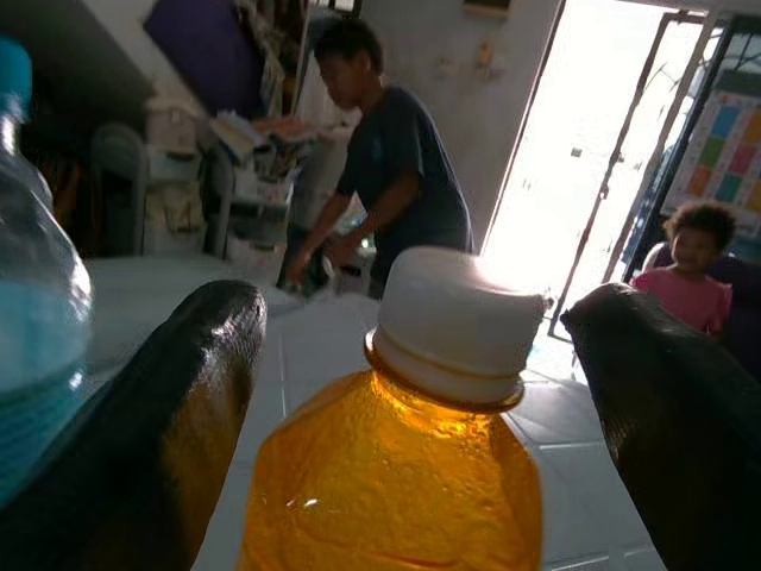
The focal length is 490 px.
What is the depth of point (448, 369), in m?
0.07
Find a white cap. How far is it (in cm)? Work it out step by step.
Pixel: (458, 322)
Edges: (381, 299), (528, 353)
Span in the image = √((528 - 381)² + (353 - 299)²) = 157 px
True span ≈ 2.5 cm
Depth = focal length · true span / span in the image = 490 · 2.5 / 157 = 7.8 cm
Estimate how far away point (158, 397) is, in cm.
6.2
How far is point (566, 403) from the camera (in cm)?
51.9
